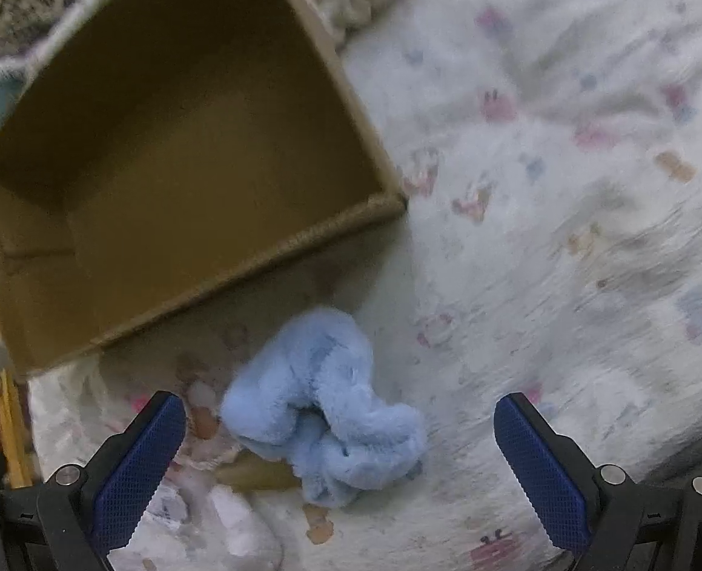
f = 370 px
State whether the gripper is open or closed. The gripper is open.
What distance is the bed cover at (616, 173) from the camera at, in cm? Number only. 14.9
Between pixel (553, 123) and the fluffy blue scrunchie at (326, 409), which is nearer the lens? fluffy blue scrunchie at (326, 409)
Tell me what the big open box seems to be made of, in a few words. Brown cardboard
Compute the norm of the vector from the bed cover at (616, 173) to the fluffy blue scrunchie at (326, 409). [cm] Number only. 18.1
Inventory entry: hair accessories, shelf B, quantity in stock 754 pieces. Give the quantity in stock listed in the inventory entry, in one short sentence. The quantity in stock is 754 pieces.
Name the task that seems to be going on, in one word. Grasping
